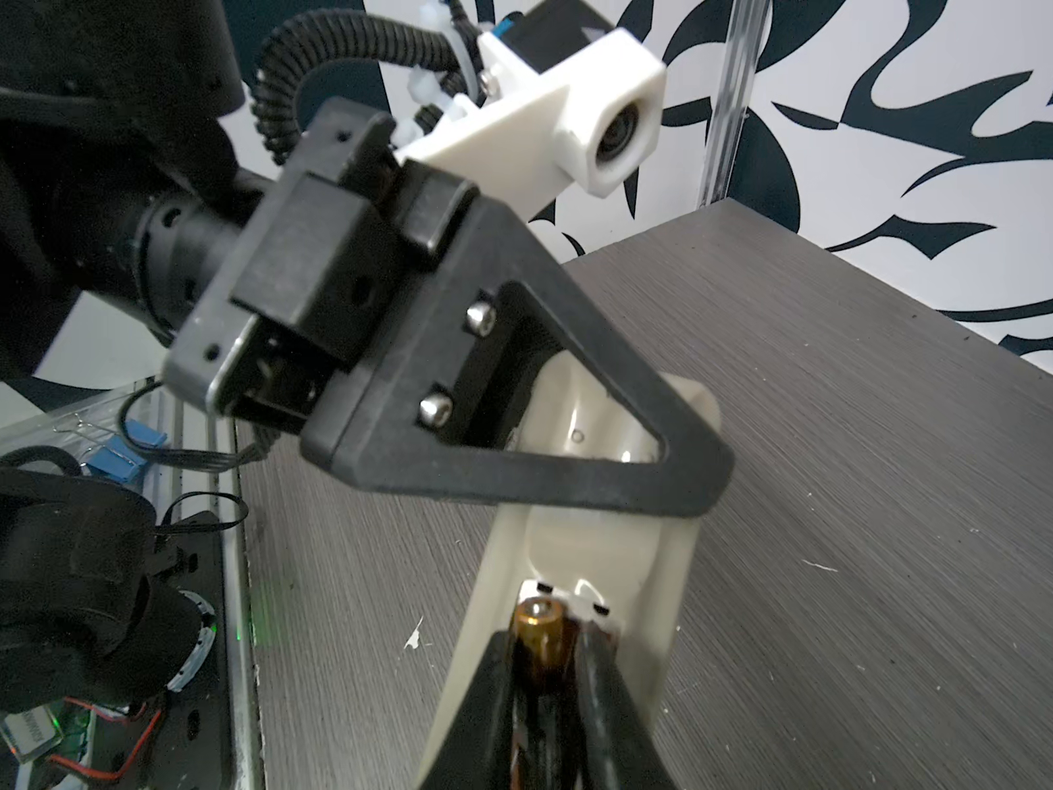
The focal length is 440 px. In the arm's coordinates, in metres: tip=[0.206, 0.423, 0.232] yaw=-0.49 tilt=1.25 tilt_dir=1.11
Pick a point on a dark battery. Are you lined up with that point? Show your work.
Dark battery: pixel (539, 626)
Going straight down, the gripper lands at: (543, 652)
Gap right in the picture ≈ -0.001 m
Gap up in the picture ≈ 0.002 m
Picture right, in the arm's axes = (cos(yaw), sin(yaw)) = (cos(-0.49), sin(-0.49)) = (0.882, -0.471)
Picture up, in the arm's axes = (-sin(yaw), cos(yaw)) = (0.471, 0.882)
Move = gap right * picture right + gap up * picture up = -0.001 * (0.882, -0.471) + 0.002 * (0.471, 0.882) = (0.000, 0.002) m
Target = tip + move = (0.206, 0.423) + (0.000, 0.002) = (0.206, 0.425) m
Length of the move = sqrt(0.000^2 + 0.002^2) = 0.002 m
Lined up (within 0.02 m)? 0.002 < 0.02, so yes
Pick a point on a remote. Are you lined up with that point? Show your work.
Remote: pixel (667, 568)
Going straight down, the gripper lands at: (543, 652)
Gap right in the picture ≈ 0.028 m
Gap up in the picture ≈ 0.015 m
Picture right, in the arm's axes = (cos(yaw), sin(yaw)) = (cos(-0.49), sin(-0.49)) = (0.882, -0.471)
Picture up, in the arm's axes = (-sin(yaw), cos(yaw)) = (0.471, 0.882)
Move = gap right * picture right + gap up * picture up = 0.028 * (0.882, -0.471) + 0.015 * (0.471, 0.882) = (0.032, 0.000) m
Target = tip + move = (0.206, 0.423) + (0.032, 0.000) = (0.238, 0.423) m
Length of the move = sqrt(0.032^2 + 0.000^2) = 0.032 m
Lined up (within 0.02 m)? 0.032 >= 0.02, so no
